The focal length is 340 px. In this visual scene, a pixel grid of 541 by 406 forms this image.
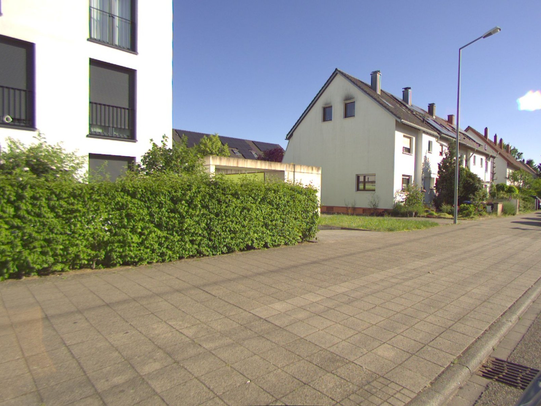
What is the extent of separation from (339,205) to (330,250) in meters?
18.9

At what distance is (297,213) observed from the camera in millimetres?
8914

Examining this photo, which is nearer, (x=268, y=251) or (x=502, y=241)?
(x=268, y=251)

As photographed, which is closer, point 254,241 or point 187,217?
point 187,217

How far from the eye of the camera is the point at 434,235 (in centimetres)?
1100

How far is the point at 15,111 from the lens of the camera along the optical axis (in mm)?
9688

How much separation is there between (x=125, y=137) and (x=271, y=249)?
6775 millimetres

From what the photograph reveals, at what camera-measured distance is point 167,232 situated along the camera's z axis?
21.6ft

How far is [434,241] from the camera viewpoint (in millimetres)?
9760

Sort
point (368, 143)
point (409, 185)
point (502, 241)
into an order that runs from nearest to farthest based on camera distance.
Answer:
1. point (502, 241)
2. point (409, 185)
3. point (368, 143)

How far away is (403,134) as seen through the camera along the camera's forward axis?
2312 centimetres

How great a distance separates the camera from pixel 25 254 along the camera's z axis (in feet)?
17.3

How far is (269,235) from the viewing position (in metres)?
8.15

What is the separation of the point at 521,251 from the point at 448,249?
1.98m

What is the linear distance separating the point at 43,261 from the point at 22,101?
652 cm

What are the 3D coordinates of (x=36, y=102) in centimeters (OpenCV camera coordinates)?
(-662, -274, 981)

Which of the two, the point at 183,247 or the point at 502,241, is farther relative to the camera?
the point at 502,241

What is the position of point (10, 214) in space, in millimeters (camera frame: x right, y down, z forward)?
(-3901, 168, 5237)

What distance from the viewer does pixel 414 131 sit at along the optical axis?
24.5m

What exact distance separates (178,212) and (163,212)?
0.29 m

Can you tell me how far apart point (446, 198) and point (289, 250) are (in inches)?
850

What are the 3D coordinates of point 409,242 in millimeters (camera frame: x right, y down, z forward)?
(3983, 1085, 9413)

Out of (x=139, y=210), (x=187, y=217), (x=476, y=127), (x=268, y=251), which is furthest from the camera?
(x=476, y=127)
